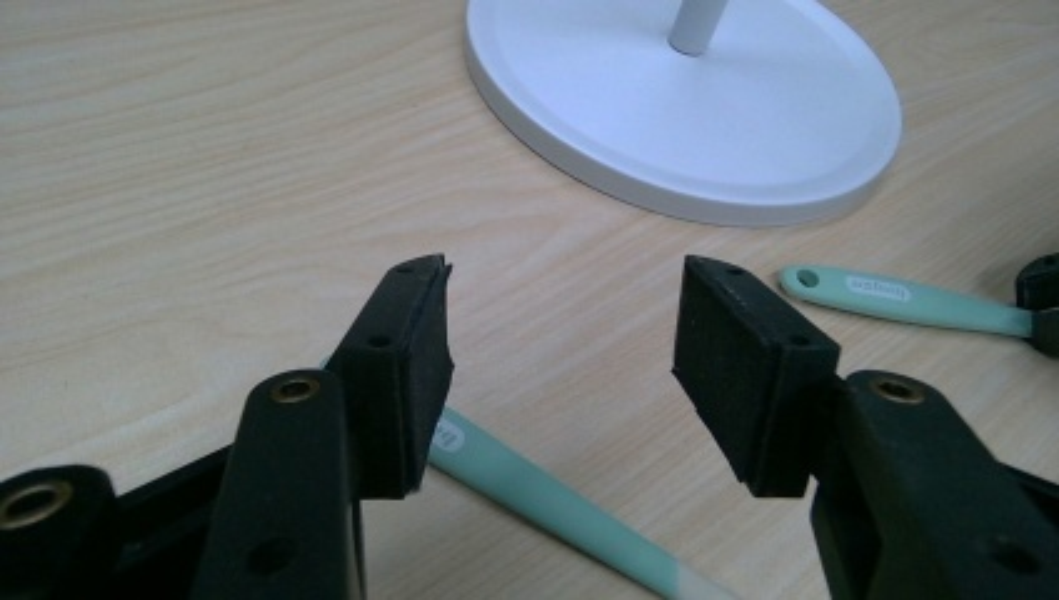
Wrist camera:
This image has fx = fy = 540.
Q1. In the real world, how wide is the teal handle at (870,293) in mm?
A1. approximately 16mm

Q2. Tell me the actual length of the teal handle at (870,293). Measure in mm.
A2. approximately 95mm

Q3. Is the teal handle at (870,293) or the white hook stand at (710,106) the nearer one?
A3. the teal handle

